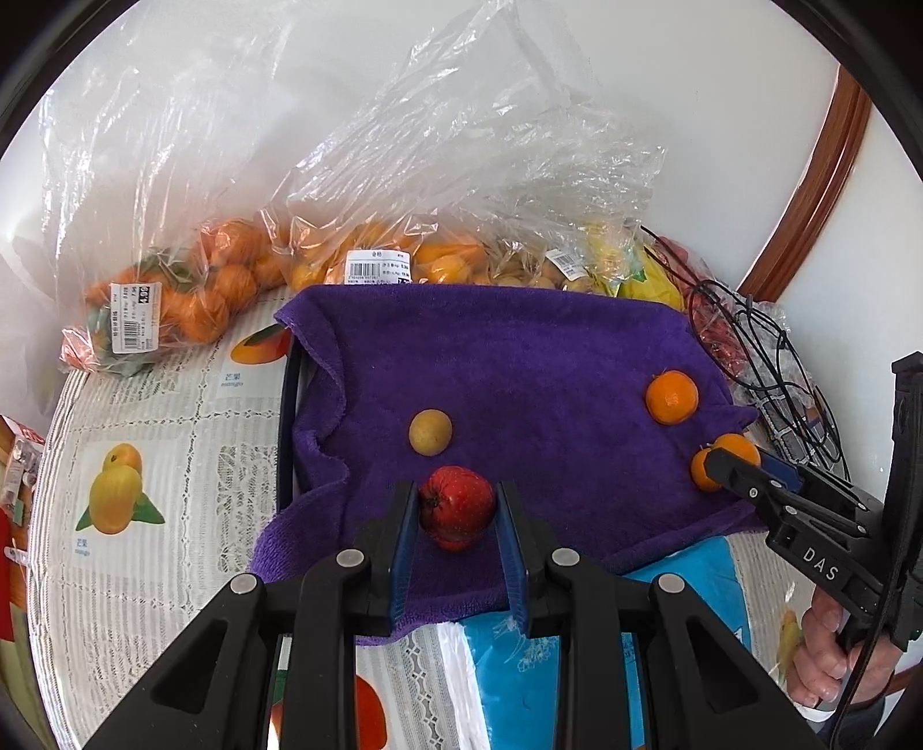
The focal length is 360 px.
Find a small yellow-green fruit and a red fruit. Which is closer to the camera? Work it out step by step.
Small yellow-green fruit: pixel (430, 431), depth ≈ 19.0 cm
Red fruit: pixel (457, 506), depth ≈ 10.9 cm
Comparison: 10.9 < 19.0
Closer: red fruit
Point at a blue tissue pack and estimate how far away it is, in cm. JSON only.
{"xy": [537, 664], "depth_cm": 9.9}
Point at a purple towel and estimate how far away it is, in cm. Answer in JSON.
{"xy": [520, 370], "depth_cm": 25.5}
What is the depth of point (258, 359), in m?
0.22
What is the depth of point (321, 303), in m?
0.22
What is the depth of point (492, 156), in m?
0.21
